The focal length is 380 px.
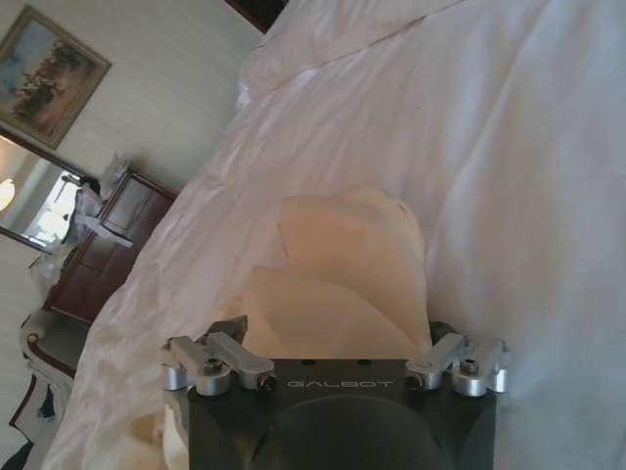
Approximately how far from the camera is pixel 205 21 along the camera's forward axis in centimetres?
315.1

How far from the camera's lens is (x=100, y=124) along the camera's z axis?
119.21 inches

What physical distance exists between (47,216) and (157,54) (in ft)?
5.14

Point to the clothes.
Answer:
[342, 255]

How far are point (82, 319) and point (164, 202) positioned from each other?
41.78 inches

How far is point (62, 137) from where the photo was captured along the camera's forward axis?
2.94 metres

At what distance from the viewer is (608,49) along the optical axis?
187mm

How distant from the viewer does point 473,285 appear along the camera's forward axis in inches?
7.39

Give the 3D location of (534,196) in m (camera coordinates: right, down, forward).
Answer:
(0.108, -0.020, 0.182)

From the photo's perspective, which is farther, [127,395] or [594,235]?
[127,395]

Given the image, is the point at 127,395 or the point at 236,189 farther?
the point at 236,189

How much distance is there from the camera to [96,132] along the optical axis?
3.03m

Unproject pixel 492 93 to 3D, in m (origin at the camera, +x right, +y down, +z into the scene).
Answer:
(0.115, -0.091, 0.238)

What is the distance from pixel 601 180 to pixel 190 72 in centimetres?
350.6

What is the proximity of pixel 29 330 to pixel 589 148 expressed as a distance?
3110 mm

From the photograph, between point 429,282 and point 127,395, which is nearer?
point 429,282

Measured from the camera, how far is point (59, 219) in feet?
9.92

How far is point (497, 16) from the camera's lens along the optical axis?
274 millimetres
